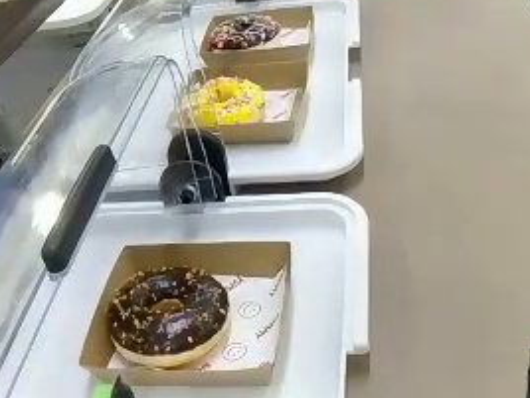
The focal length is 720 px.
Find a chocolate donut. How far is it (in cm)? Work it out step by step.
Pixel: (171, 313)
Edge pixels: (109, 317), (226, 317)
Size in the image = 226 − 109 = 117 px
True size ≈ 8.7 cm
Depth = focal length × true size / size in the image = 720 × 8.7 / 117 = 53.5 cm
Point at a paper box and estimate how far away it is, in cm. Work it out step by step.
Pixel: (254, 270)
Edge pixels: (93, 313), (287, 313)
Size in the image = 287 − 93 = 194 px
True size ≈ 14.6 cm
Depth = focal length × true size / size in the image = 720 × 14.6 / 194 = 54.2 cm
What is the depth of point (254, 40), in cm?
89.6
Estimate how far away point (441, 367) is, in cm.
48.3
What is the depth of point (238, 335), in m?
0.52
